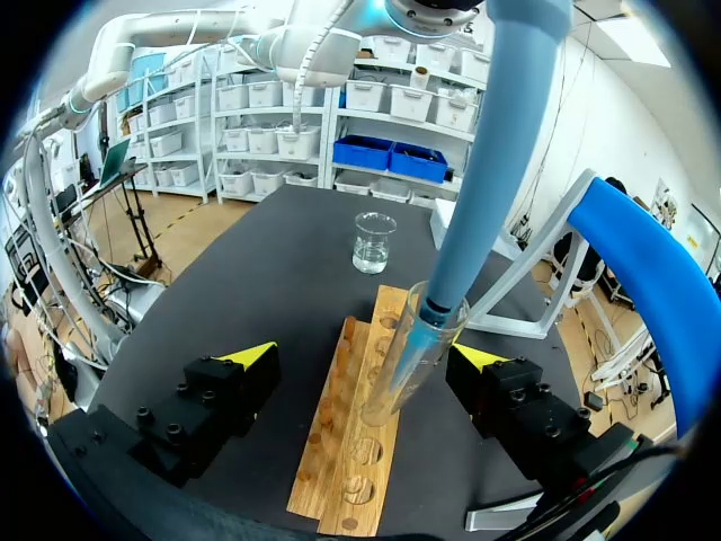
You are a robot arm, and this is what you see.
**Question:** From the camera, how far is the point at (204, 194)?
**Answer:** Roughly 204.8 cm.

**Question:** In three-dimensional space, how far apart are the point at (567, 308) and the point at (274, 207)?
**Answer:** Close to 231.5 cm.

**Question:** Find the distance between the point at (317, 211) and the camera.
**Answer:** About 54.7 cm from the camera.

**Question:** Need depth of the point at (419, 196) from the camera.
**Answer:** I'd estimate 201.9 cm.

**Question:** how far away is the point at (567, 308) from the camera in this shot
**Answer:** About 152.4 cm.

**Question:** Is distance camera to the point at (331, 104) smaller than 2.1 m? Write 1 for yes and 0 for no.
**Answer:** 1

